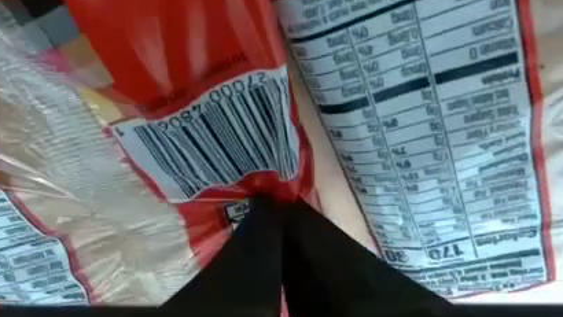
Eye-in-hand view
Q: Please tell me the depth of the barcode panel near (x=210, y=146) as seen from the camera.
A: 9 cm
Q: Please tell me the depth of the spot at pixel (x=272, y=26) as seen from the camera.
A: 8 cm
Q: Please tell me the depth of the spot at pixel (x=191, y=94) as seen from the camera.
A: 8 cm
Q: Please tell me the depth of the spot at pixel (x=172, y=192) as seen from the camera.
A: 10 cm
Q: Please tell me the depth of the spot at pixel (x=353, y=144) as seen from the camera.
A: 9 cm
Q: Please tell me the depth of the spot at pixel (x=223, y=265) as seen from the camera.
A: 7 cm
